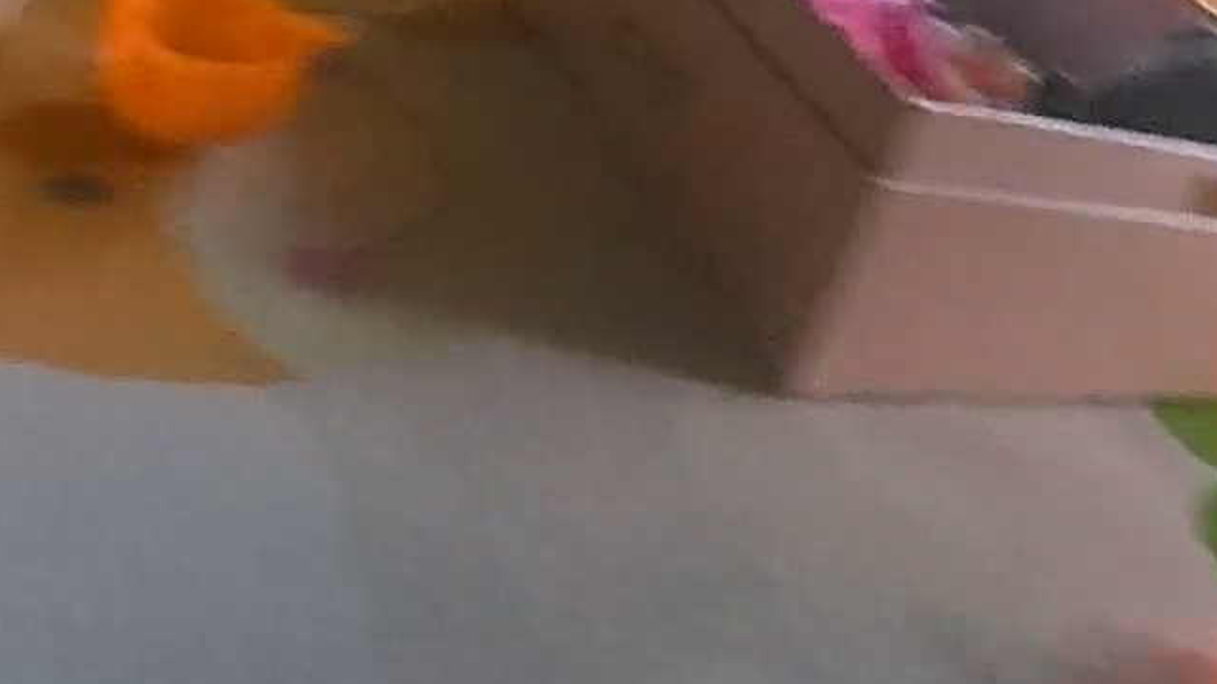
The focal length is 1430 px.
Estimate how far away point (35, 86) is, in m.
0.314
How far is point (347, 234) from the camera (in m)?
0.297
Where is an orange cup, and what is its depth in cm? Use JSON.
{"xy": [200, 56], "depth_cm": 31.9}
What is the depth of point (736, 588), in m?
0.237
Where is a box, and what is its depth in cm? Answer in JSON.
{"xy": [907, 246], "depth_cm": 26.3}
